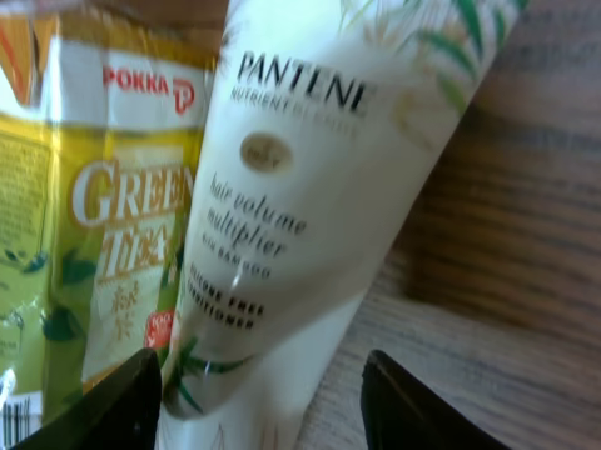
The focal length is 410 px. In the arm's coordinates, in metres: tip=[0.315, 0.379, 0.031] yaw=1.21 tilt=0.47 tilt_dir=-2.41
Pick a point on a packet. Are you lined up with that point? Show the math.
Packet: pixel (94, 83)
Spot straight below the gripper: (259, 371)
Gap right in the picture ≈ -0.037 m
Gap up in the picture ≈ 0.065 m
Picture right, in the arm's axes = (cos(yaw), sin(yaw)) = (cos(1.21), sin(1.21)) = (0.353, 0.936)
Picture up, in the arm's axes = (-sin(yaw), cos(yaw)) = (-0.936, 0.353)
Move = gap right × picture right + gap up × picture up = -0.037 × (0.353, 0.936) + 0.065 × (-0.936, 0.353) = (-0.074, -0.012) m
Goal = tip + move = (0.315, 0.379) + (-0.074, -0.012) = (0.241, 0.367) m
Distance to move = √((-0.074)² + (-0.012)²) = 0.075 m
Lined up (within 0.02 m)? 0.075 ≥ 0.02, so no
